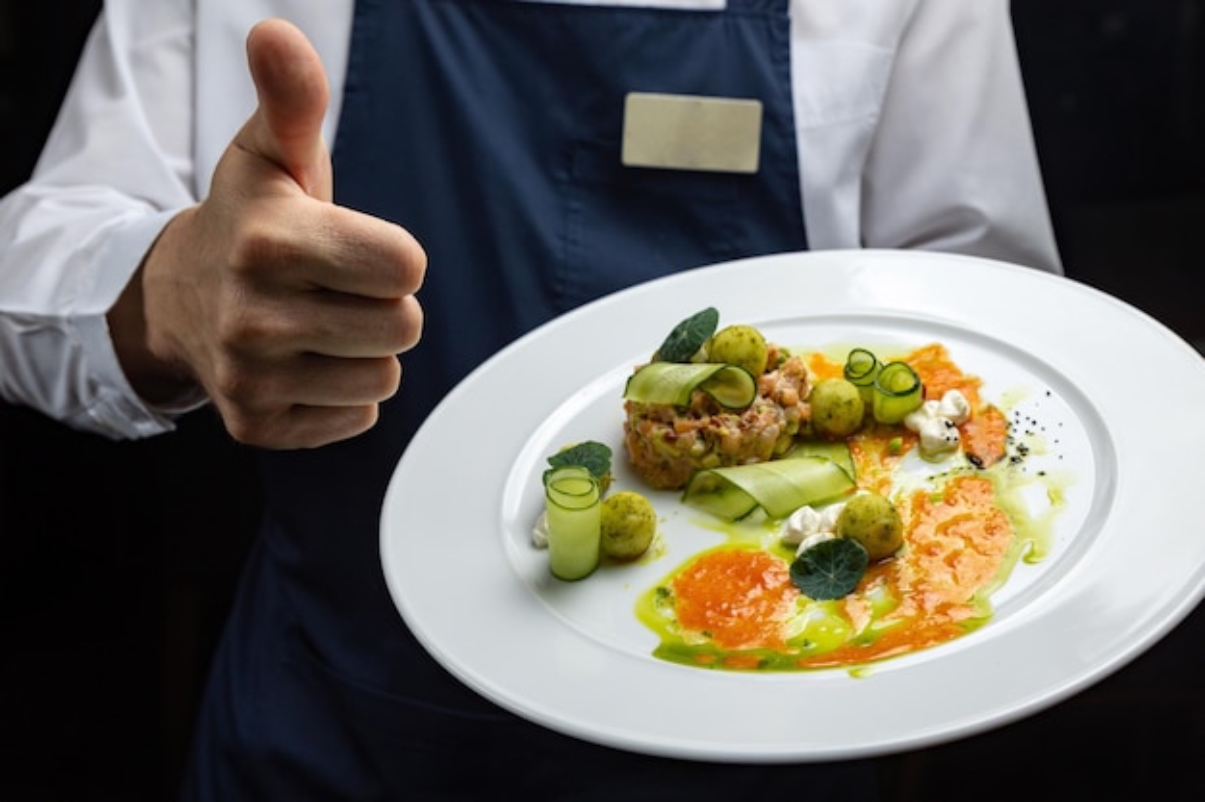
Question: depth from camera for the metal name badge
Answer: 95.0 centimeters

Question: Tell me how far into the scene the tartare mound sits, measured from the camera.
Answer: 85.3 centimeters

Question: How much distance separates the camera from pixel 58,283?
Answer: 91.3 centimeters

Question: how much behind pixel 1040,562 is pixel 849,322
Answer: 14.4 centimeters

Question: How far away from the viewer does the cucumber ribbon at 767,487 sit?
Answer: 82.1 centimeters

